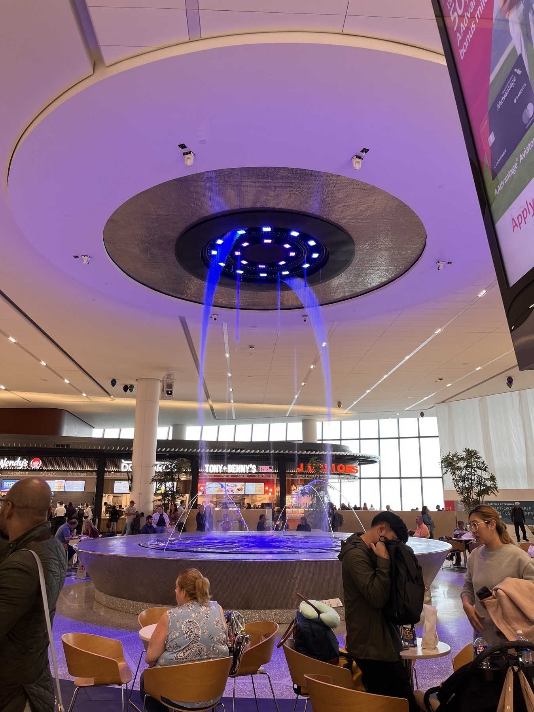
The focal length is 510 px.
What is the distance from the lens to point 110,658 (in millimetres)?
3490

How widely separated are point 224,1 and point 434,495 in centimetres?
2744

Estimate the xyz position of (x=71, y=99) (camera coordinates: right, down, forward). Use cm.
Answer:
(-191, -251, 498)

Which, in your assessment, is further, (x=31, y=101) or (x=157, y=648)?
(x=31, y=101)

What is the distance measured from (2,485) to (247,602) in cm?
1942

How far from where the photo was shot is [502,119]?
5.44 feet

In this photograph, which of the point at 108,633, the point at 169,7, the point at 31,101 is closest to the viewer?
the point at 169,7

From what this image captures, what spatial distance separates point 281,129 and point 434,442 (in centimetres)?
2575

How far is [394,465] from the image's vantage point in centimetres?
2883

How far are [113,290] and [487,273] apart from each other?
7.09m

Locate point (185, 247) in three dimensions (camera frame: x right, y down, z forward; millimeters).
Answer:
(-1392, -1857, 8664)

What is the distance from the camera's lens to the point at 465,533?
14109 mm

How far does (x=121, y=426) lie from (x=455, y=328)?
76.5 feet

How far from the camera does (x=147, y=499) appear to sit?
1628cm

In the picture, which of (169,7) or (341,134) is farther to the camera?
(341,134)

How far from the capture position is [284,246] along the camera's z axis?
8.88 metres

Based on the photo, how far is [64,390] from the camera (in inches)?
792

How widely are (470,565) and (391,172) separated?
15.4 feet

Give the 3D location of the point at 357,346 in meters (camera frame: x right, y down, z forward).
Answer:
(2.52, -0.26, 14.10)

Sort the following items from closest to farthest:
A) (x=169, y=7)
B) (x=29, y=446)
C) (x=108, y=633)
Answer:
1. (x=169, y=7)
2. (x=108, y=633)
3. (x=29, y=446)

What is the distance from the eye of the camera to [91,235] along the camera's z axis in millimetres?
7883

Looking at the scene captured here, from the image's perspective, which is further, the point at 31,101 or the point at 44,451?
the point at 44,451

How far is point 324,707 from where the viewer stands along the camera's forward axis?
263 cm
